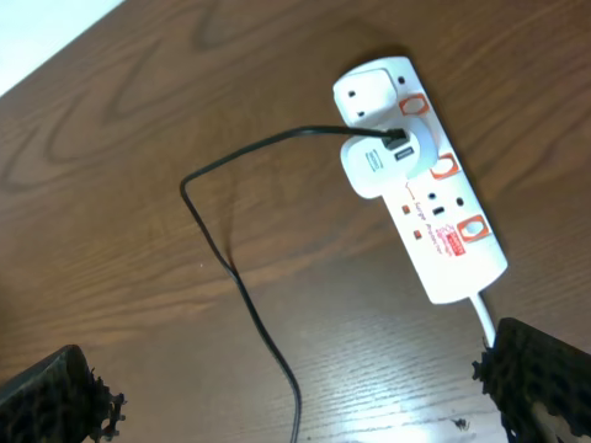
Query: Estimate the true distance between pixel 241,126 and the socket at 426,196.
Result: about 19.2 cm
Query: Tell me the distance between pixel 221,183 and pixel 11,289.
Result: about 34.1 cm
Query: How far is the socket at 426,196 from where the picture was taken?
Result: about 32.8 cm
